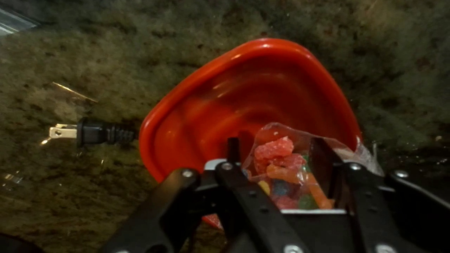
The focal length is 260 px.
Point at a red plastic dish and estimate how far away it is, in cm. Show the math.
Location: (266, 83)
Endpoints: (143, 121), (339, 88)
Size in the image = √((339 - 143)² + (121 - 88)²) = 199 px
True size ≈ 13.8 cm
Distance = focal length × true size / size in the image = 260 × 13.8 / 199 = 18.0 cm
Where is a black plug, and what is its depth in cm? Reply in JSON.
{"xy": [92, 132], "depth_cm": 18.1}
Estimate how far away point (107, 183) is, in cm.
23.4
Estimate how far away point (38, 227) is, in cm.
26.5
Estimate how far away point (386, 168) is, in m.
0.22
